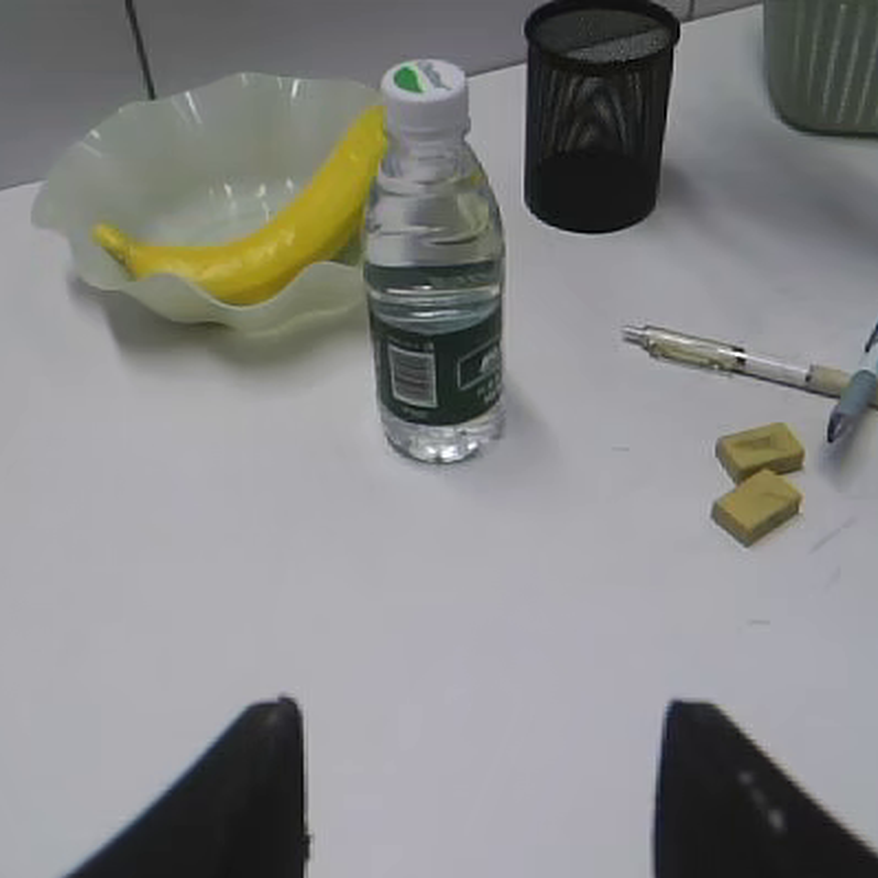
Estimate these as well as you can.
Query: Held up at the same distance, which would hide a smaller area of the wall behind it, the bottle @ x=432, y=214 or the white-green cap @ x=425, y=89?
Result: the white-green cap
Query: Which side of the bottle @ x=432, y=214, left or right as the camera sees it, would you poke so that it slides closer to the grey pen @ x=709, y=353?
Result: left
Query: Does moving the grey pen @ x=709, y=353 a short way to the right in the image take it farther from the bottle @ x=432, y=214?
Result: yes
Query: After rotating the image 180 degrees, would the bottle @ x=432, y=214 be shown higher than the grey pen @ x=709, y=353?
Result: no
Query: Claim one says the white-green cap @ x=425, y=89 is the smaller object; claim two says the bottle @ x=432, y=214 is the smaller object. Which is right, claim one or claim two?
Result: claim one
